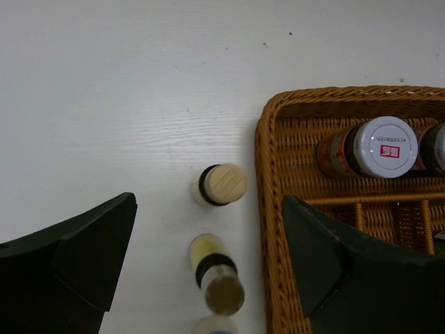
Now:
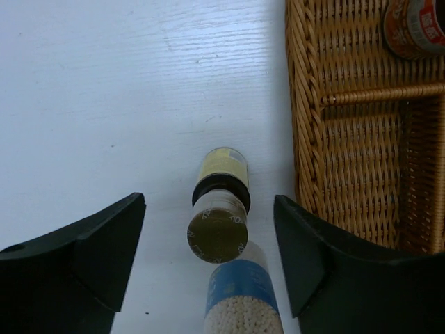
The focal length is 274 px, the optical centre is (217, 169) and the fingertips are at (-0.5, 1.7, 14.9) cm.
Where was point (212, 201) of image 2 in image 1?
[221, 271]
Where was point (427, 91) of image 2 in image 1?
[346, 201]
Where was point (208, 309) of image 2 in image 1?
out of view
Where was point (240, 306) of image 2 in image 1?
out of view
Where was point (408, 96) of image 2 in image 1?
[336, 203]
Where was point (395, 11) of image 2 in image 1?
[323, 149]
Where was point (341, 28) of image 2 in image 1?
[291, 153]
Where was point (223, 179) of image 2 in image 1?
[220, 258]
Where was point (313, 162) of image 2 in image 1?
[278, 247]
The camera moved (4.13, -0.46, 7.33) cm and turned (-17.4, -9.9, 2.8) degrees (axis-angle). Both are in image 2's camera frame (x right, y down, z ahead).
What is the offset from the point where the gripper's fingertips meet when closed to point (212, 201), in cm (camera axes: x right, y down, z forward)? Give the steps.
Match in image 1: (221, 271)
Lens distortion: small
Corrected for the turn = (221, 271) rotated by (17.4, 9.9, -2.8) degrees = (270, 183)
Disparity in x = 270 - 212 = 58 px
Pixels from centre = 270 - 217 = 53 px
Depth = (focal length · move right - pixels from centre · move ahead) / disparity = (274 · 4.13 - 53 · 7.33) / 58 = (1131.62 - 388.49) / 58 = 743.13 / 58 = 12.8 cm
Right of the camera = (x - centre x) · depth / focal length = (212 - 217) · 12.8 / 274 = -0.2 cm
Down from the camera = (y - centre y) · depth / focal length = (201 - 169) · 12.8 / 274 = 1.5 cm
From the fingertips = (right, down, depth) - fingertips = (-0.2, 1.5, 12.8) - (-0.5, 1.7, 14.9) = (0.3, -0.2, -2.1) cm
Between the fingers? maybe
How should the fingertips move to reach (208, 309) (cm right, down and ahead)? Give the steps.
Match in image 1: out of view, so can't triangulate
Depth ≈ 20.8 cm
Right of the camera = (x - centre x) · depth / focal length = (208 - 217) · 20.8 / 274 = -0.7 cm
Down from the camera = (y - centre y) · depth / focal length = (309 - 169) · 20.8 / 274 = 10.6 cm
From the fingertips = (right, down, depth) - fingertips = (-0.7, 10.6, 20.8) - (-0.5, 1.7, 14.9) = (-0.2, 8.9, 5.9) cm
Between the fingers? no
